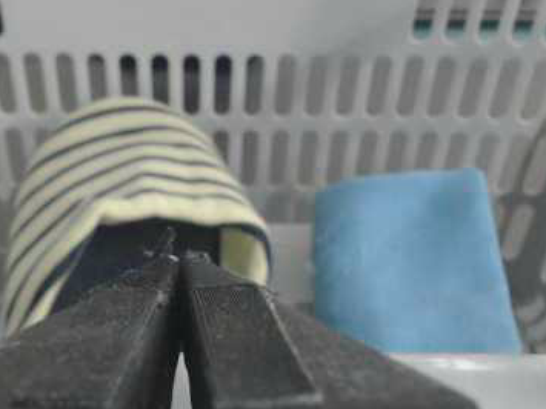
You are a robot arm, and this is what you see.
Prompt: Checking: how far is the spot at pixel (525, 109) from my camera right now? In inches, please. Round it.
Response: 21 in

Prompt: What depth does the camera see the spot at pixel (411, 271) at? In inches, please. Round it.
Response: 17 in

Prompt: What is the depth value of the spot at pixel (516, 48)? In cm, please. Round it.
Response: 49 cm

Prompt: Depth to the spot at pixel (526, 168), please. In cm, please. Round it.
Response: 54 cm

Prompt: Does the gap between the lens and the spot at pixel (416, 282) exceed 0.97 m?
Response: nope

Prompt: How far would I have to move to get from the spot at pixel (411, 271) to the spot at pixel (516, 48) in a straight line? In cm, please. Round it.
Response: 14 cm

